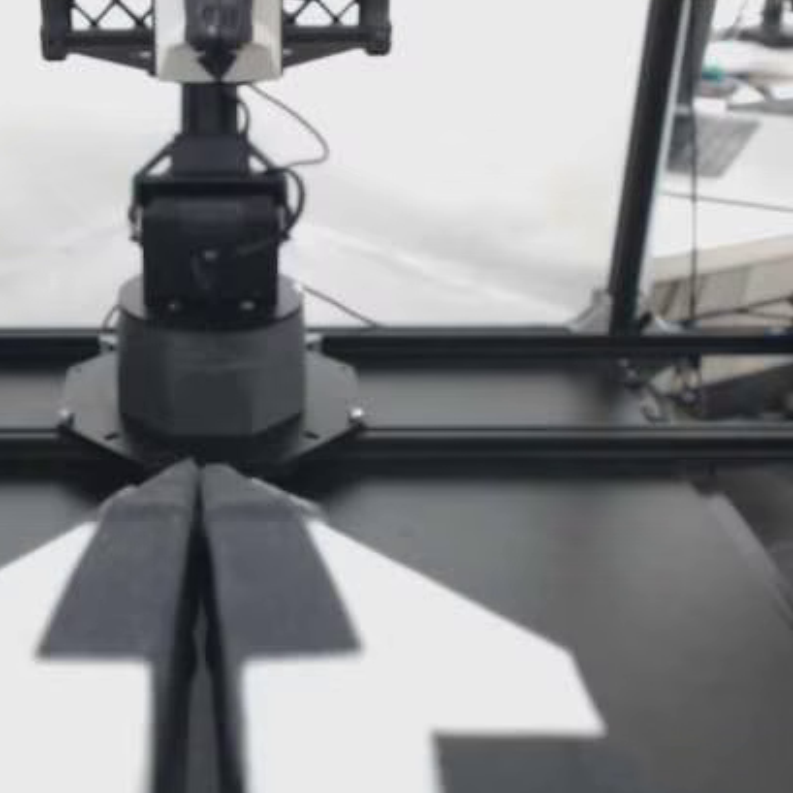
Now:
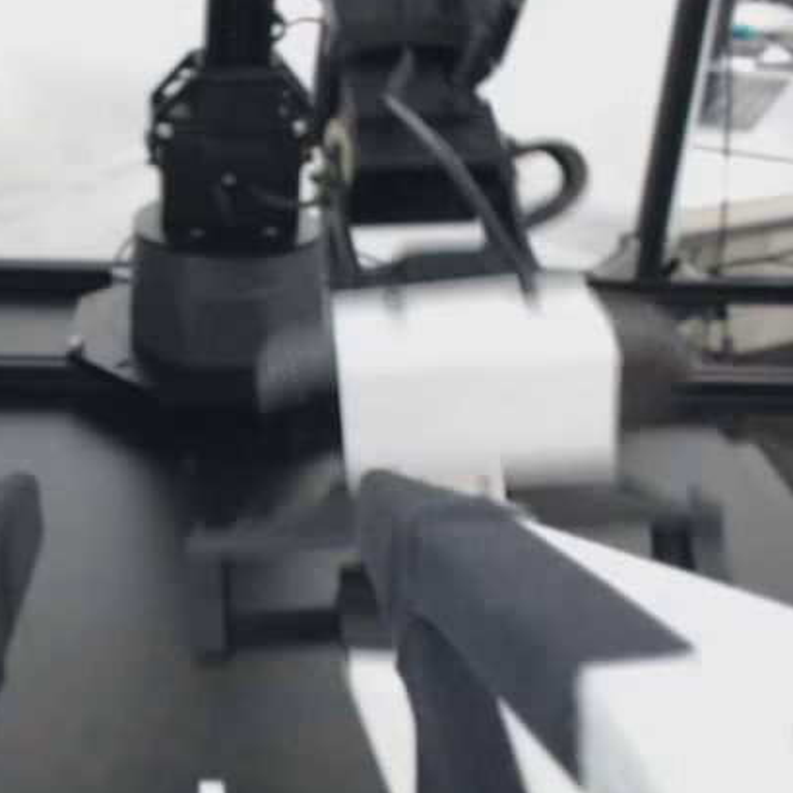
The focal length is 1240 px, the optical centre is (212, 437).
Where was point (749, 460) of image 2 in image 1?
[717, 515]
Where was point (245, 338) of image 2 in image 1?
[228, 408]
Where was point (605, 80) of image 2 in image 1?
[573, 141]
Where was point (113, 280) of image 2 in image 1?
[101, 348]
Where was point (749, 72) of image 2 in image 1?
[718, 114]
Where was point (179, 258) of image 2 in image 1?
[161, 333]
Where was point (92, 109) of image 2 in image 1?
[76, 178]
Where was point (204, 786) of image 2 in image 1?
out of view
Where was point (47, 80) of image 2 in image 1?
[31, 151]
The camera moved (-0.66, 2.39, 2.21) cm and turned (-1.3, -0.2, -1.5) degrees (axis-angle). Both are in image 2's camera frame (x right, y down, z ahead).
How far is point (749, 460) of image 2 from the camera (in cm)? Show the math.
Same point in image 1: (717, 515)
Lens distortion: small
Corrected for the turn = (717, 515) rotated by (1.3, 0.2, 1.5) degrees = (720, 500)
Disparity in y = 500 - 460 = 40 px
Pixels from centre = 500 - 437 = 63 px
Depth = (focal length * move down - pixels from centre * move ahead) / disparity = (1240 * 2.39 - 63 * 2.21) / 40 = (2963.6 - 139.23) / 40 = 2824.37 / 40 = 70.6 cm
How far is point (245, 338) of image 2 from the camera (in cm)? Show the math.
Same point in image 1: (228, 408)
Lens distortion: small
Corrected for the turn = (228, 408) rotated by (1.3, 0.2, 1.5) degrees = (233, 380)
Disparity in y = 380 - 338 = 42 px
Pixels from centre = 380 - 437 = -57 px
Depth = (focal length * move down - pixels from centre * move ahead) / disparity = (1240 * 2.39 - (-57) * 2.21) / 42 = (2963.6 - (-125.97)) / 42 = 3089.57 / 42 = 73.6 cm
